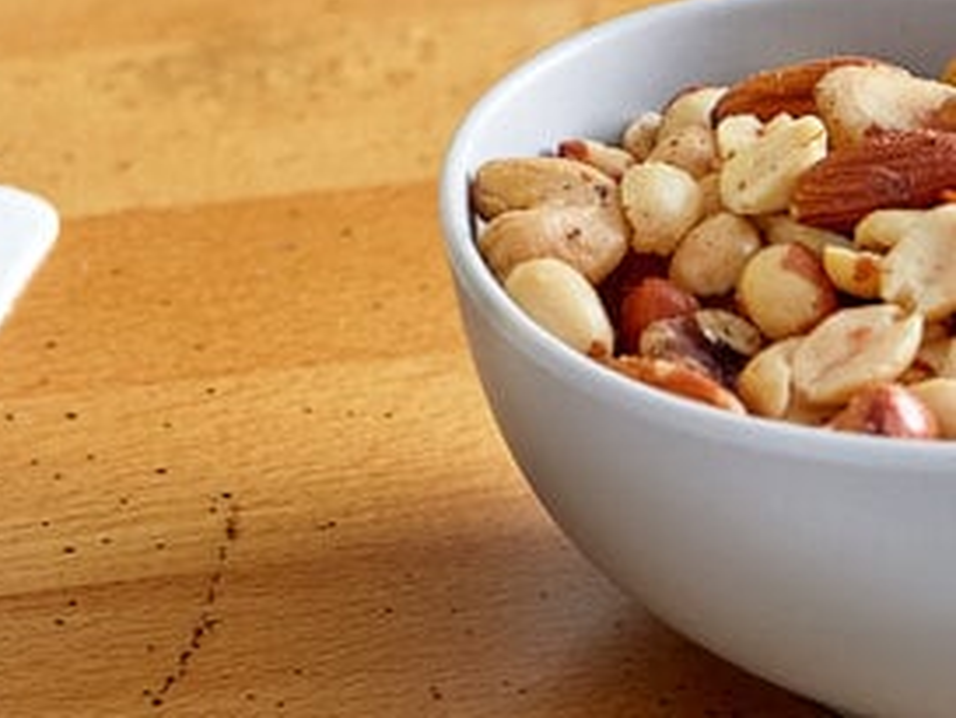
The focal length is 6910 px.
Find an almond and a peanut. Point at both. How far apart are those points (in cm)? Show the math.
Almond: pixel (782, 89), depth: about 72.2 cm
Peanut: pixel (555, 239), depth: about 70.1 cm
Gap across the image: about 2.9 cm
Depth gap = 72.2 - 70.1 = 2.1 cm
Total distance = sqrt(gap across the image^2 + depth gap^2) = sqrt(2.9^2 + 2.1^2) = 3.6 cm
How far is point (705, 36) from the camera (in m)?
0.742
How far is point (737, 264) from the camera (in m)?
0.702
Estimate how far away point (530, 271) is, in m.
0.692
